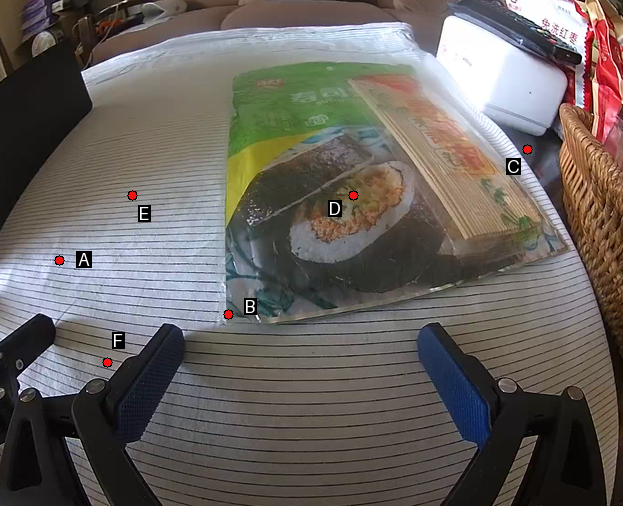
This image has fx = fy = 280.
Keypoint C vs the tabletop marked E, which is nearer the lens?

tabletop marked E

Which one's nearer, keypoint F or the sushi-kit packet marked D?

keypoint F

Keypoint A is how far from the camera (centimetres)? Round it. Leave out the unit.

13

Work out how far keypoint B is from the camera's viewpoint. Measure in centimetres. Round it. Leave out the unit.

12

